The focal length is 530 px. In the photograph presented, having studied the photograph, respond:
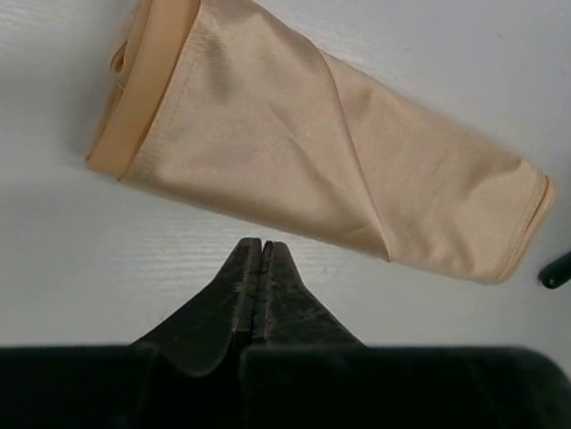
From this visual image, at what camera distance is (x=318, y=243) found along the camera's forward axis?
286mm

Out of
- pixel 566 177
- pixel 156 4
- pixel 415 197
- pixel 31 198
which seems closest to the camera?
pixel 156 4

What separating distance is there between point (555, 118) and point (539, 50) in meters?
0.05

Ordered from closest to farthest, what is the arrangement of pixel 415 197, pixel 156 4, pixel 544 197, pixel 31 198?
1. pixel 156 4
2. pixel 31 198
3. pixel 415 197
4. pixel 544 197

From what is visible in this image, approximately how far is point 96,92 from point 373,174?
5.50 inches

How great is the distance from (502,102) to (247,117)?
176 mm

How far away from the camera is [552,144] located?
348mm

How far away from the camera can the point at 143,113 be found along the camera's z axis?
0.20 metres

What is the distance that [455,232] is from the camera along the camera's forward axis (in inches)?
11.82

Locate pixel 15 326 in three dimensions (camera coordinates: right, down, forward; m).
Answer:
(-0.116, 0.048, 0.228)

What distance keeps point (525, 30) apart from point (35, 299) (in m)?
0.30

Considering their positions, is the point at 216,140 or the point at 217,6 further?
the point at 216,140

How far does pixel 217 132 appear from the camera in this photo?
0.22 meters

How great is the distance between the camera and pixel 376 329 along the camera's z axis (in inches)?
12.55

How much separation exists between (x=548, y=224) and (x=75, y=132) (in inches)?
12.21

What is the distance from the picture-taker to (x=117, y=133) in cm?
20.2

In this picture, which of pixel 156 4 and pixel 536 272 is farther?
pixel 536 272

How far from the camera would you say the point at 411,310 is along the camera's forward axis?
0.33m

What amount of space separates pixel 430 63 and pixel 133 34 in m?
0.17

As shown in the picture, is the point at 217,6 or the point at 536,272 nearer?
the point at 217,6

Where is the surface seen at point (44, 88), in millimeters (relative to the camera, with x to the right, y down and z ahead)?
(-96, -50, 209)

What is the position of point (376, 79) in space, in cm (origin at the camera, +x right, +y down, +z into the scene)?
(4.8, -7.1, 27.6)

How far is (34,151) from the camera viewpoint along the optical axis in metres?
0.21
